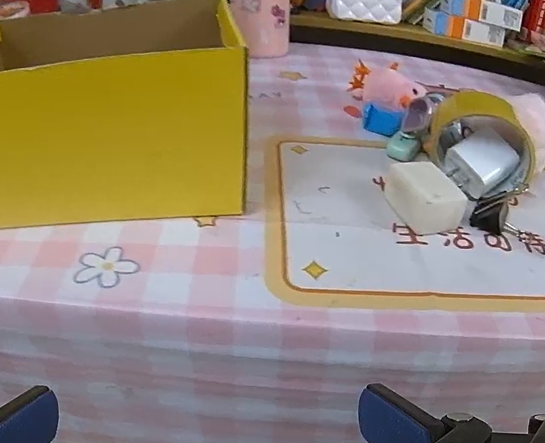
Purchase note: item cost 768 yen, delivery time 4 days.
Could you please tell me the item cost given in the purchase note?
768 yen
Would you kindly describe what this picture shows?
A pink checked tablecloth with printed decorations holds an open yellow box on the left and a cluster of small items, including a roll of tape and a binder clip, on the right, with gripper fingers visible at the bottom edge.
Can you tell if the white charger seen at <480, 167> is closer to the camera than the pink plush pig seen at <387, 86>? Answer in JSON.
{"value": true}
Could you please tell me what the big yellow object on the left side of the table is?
It is an open yellow box.
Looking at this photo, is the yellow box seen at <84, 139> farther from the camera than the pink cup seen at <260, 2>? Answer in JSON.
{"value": false}
